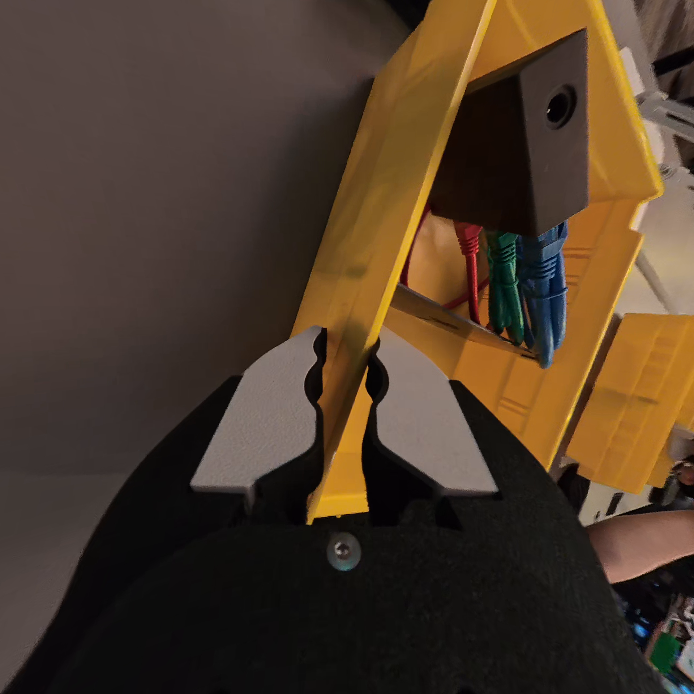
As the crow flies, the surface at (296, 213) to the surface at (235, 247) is 0.044 m.
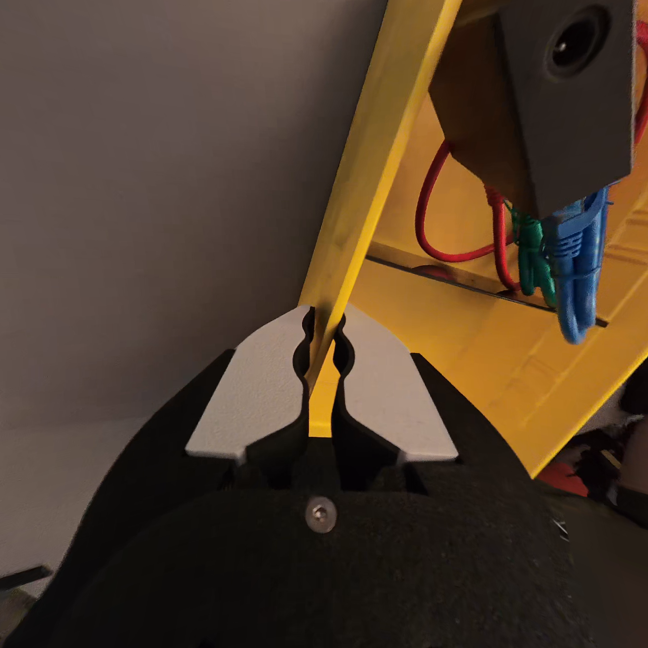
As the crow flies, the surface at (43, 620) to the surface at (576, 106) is 0.148 m.
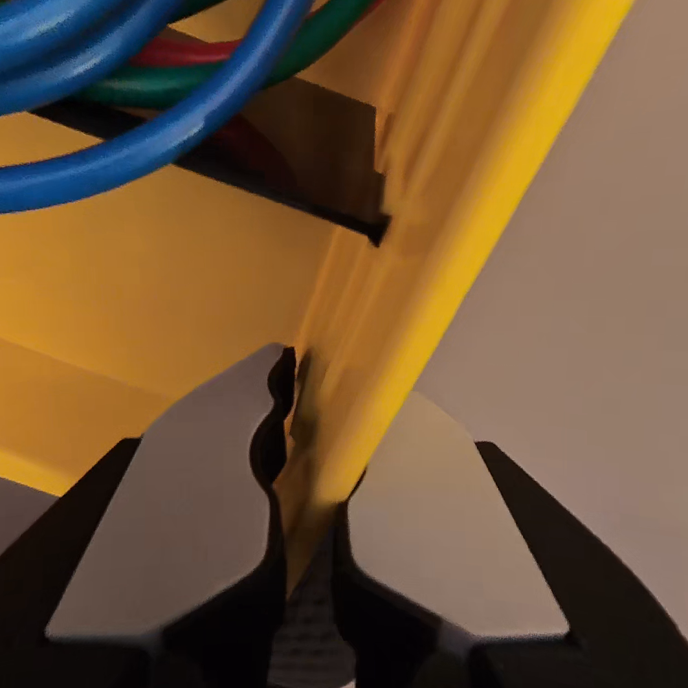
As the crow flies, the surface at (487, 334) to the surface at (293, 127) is 0.101 m.
